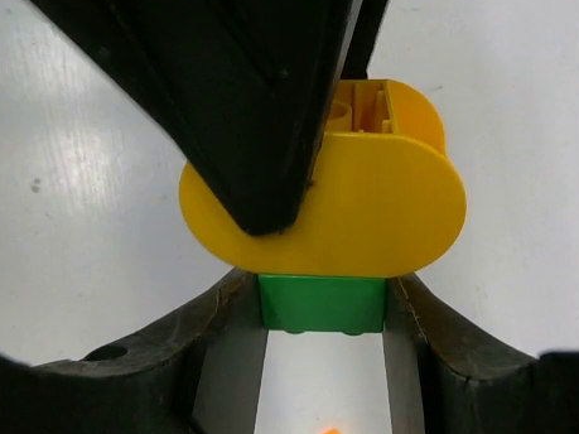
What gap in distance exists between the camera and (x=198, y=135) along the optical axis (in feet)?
0.30

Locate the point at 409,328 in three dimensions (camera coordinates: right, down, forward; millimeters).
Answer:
(21, 20, 87)

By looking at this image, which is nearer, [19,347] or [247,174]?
[247,174]

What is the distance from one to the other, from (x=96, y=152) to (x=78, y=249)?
6.8 centimetres

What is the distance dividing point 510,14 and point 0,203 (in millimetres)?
407

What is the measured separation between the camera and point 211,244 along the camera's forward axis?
0.383 feet

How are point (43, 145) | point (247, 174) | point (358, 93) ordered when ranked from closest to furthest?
point (247, 174), point (358, 93), point (43, 145)

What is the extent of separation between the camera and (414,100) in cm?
12.2

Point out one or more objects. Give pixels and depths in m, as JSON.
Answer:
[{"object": "green brick", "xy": [322, 300], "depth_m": 0.130}]

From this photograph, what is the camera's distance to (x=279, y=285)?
128mm

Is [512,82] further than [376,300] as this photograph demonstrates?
Yes

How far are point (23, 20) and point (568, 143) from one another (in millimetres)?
422

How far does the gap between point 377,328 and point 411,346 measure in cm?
5.6

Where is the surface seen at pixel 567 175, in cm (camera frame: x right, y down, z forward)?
(23.4, -3.4, 39.4)

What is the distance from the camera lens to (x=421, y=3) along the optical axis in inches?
14.81

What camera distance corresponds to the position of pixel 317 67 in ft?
0.25

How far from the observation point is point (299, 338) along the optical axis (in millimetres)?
373

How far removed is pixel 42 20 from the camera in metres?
0.35
